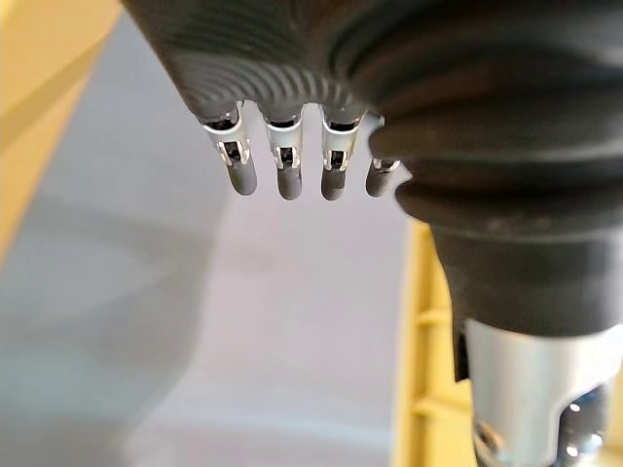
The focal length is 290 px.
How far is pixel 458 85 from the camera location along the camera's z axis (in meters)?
0.053

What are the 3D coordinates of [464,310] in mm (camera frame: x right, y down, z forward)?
(32, 15, 65)

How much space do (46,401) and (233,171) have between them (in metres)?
0.653

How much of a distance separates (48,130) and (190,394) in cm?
53.1

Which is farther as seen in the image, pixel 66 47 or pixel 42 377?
pixel 42 377

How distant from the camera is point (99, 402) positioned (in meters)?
0.555

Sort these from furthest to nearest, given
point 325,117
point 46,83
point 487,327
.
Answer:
1. point 46,83
2. point 325,117
3. point 487,327

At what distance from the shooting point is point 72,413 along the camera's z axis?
53.4 cm

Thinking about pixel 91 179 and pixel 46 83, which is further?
pixel 91 179

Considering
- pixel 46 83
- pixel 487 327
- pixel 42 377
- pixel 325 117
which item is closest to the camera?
pixel 487 327

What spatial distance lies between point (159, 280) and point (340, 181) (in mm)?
594

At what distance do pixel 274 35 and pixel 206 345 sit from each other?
2.231 feet

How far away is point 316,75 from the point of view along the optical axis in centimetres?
7.6

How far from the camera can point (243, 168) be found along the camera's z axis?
0.516ft

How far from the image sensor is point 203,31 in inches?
2.59

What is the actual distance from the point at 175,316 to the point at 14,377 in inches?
10.55

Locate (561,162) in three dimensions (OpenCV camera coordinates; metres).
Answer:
(0.040, -0.013, 0.049)

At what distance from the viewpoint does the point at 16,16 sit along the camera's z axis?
217 millimetres

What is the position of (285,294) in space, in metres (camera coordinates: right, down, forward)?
(-0.082, 0.125, 0.717)

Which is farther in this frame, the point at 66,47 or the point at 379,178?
the point at 66,47

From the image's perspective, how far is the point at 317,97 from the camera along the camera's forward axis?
8.6cm

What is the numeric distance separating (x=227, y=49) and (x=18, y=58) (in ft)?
0.994

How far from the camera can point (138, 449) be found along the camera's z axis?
22.40 inches
